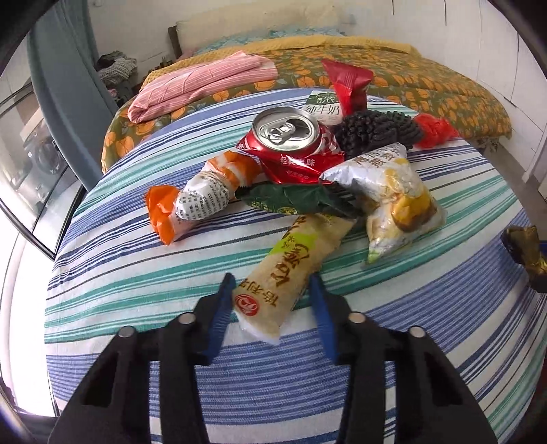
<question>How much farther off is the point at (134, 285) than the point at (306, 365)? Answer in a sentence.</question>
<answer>The point at (134, 285) is more remote from the camera than the point at (306, 365) by 4.5 centimeters.</answer>
